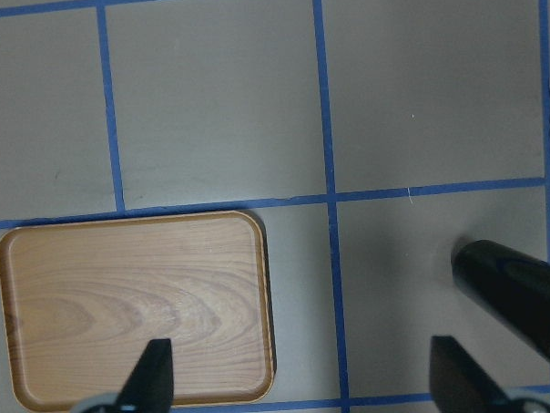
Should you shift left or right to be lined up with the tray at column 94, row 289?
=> left
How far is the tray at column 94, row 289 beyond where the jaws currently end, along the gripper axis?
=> ~32.7 cm
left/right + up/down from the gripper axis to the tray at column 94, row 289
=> 21.4 cm left, 8.7 cm down
